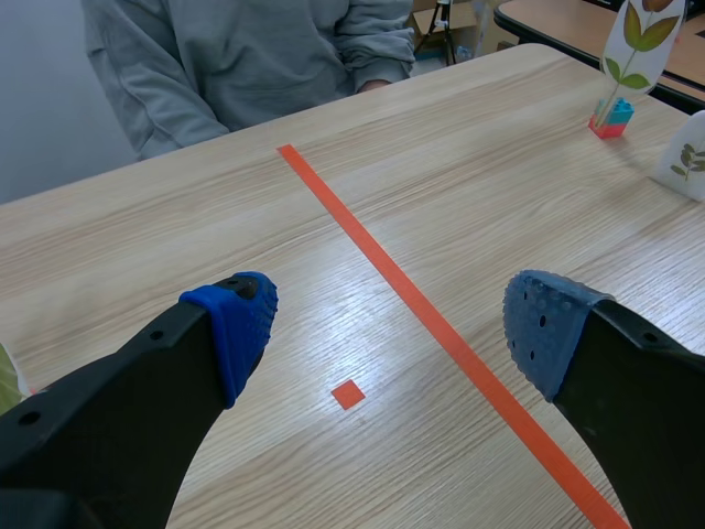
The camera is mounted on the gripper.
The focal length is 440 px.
distance from the small block @ (610, 115) to the bench @ (133, 254)? Answer in centimetres. Leave out the unit.
60.3
Quick one: depth of the small block @ (610, 115)? Answer in centimetres. Leave out the unit.
56.1
Can you tell how far the bench @ (133, 254) is from the camera? Answer in centimetres. Leave out the unit.
43.6
The spot at (155, 181) is how far from the camera? Answer in centimetres. Leave out the unit.
50.8
Give me the depth of the spot at (475, 40). Answer in centimetres. Leave out the unit.
218.2
